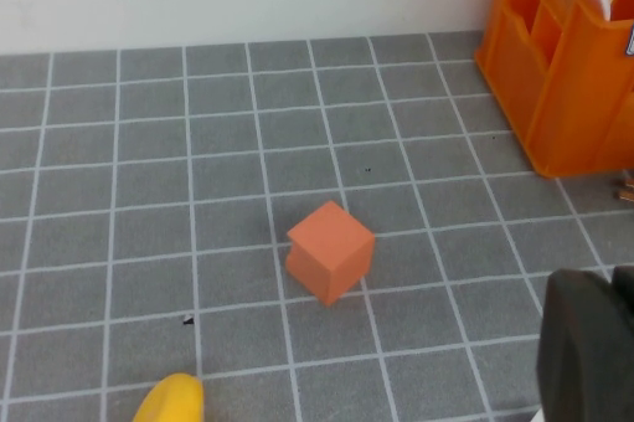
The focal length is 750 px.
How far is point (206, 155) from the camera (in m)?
0.522
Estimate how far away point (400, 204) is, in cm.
49.8
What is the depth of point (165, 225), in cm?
47.8
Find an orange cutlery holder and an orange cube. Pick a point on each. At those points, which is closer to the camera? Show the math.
Orange cutlery holder: at (592, 96), depth ≈ 46.4 cm
Orange cube: at (330, 255), depth ≈ 42.1 cm
Comparison: 42.1 < 46.4
Closer to the camera: orange cube
